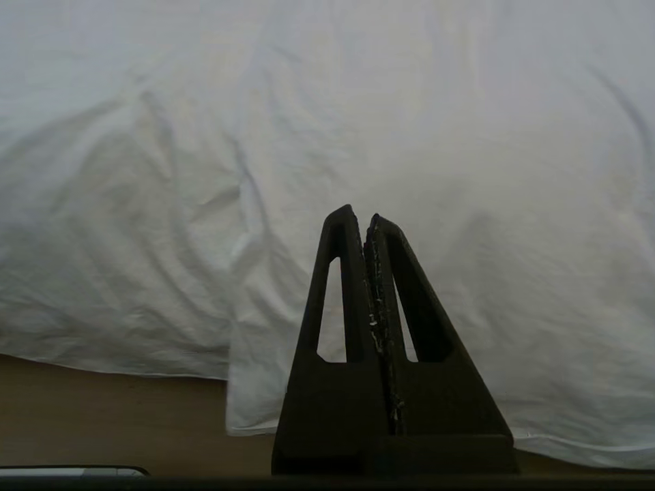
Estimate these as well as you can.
[request] How far away does point (x=225, y=172) sit from the point where this was shot?
Options: 417 mm | 782 mm
[reply] 417 mm
[request] How far away does point (x=239, y=345) sit from the point where this was shot?
Options: 103 mm | 456 mm | 217 mm
[reply] 456 mm
[request] How far away does point (x=318, y=204) sit from the point where this was shot?
Options: 371 mm | 242 mm
[reply] 371 mm
[request] How far away does point (x=125, y=290) sit from the point where this was shot?
Options: 1044 mm | 2291 mm | 476 mm
[reply] 476 mm
[request] How far away does point (x=439, y=269) sit from the point where this was shot?
Options: 356 mm | 175 mm
[reply] 356 mm
[request] How far away does point (x=535, y=259) sit from the point where this was shot?
Options: 346 mm | 1084 mm | 613 mm
[reply] 346 mm
[request] Say the depth of point (x=111, y=100).
Options: 778 mm | 232 mm | 1425 mm | 425 mm
[reply] 425 mm
